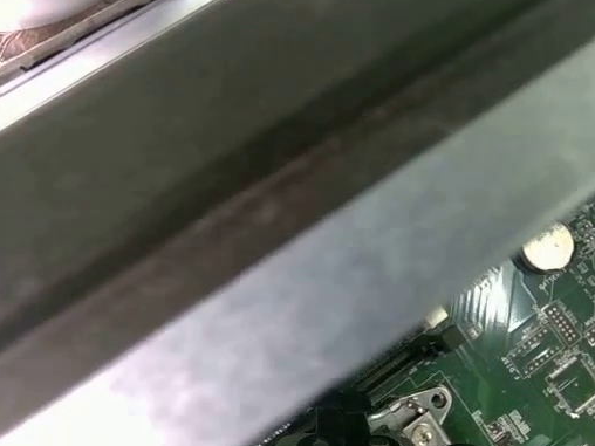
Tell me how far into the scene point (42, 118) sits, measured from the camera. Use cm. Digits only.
21.1
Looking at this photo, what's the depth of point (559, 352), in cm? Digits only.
16.9
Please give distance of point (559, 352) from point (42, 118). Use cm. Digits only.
23.8
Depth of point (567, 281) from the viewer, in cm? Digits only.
17.4
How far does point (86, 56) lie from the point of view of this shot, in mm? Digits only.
213
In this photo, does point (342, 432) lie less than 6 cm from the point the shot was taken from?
no
